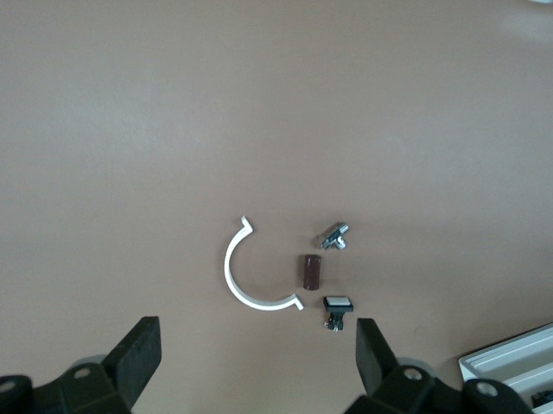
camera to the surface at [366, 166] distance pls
about 612 mm
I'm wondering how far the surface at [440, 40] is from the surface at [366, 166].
about 260 mm
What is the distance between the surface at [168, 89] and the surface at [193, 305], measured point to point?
about 383 mm
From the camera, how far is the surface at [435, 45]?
about 596 mm
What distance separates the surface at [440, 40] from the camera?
about 596 mm
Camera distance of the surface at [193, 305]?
about 611 mm
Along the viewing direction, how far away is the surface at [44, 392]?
about 102 mm
